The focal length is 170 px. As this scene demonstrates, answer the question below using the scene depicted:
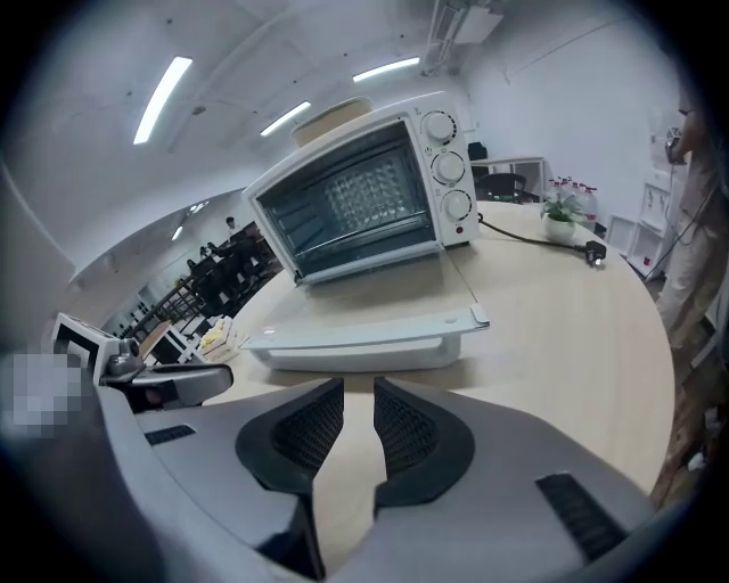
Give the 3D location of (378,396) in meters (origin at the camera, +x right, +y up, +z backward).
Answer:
(0.011, -0.064, -0.096)

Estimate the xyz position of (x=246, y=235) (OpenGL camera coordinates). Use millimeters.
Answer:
(-1979, 1017, -2601)

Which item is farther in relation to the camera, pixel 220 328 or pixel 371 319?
pixel 220 328

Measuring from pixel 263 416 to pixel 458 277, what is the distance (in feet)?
0.94

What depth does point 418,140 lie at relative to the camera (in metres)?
0.20

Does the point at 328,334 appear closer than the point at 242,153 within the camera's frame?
Yes

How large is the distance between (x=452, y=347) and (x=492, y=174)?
84.14 inches

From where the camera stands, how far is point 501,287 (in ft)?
0.65

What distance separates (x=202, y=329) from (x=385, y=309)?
3301 millimetres

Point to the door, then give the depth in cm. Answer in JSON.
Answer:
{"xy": [366, 336], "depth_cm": 15.7}

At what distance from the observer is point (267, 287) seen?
0.61 meters

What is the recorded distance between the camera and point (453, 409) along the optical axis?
62 mm

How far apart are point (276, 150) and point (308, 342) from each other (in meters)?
5.45

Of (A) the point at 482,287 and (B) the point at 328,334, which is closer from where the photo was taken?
(B) the point at 328,334

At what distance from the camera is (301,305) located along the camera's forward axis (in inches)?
15.00

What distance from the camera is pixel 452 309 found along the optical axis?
0.21 meters

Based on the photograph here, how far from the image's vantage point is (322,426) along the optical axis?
0.08 metres

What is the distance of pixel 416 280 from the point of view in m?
0.28
